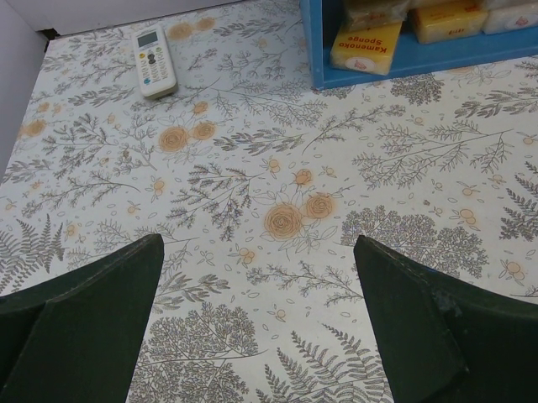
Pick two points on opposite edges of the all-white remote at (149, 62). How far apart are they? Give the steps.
Real size ≈ 4.7 cm
Opposite edges: (137, 66), (170, 58)
Size in pixels = √((170 − 137)² + (66 − 58)²) = 34 px
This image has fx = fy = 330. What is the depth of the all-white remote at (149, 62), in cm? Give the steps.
Depth = focal length × real size / size in pixels = 330 × 4.7 / 34 = 45.6 cm
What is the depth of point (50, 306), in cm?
7.3
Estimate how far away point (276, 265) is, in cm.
32.8
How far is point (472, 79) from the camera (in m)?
0.377
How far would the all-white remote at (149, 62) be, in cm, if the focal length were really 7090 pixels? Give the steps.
Depth = focal length × real size / size in pixels = 7090 × 4.7 / 34 = 980.1 cm
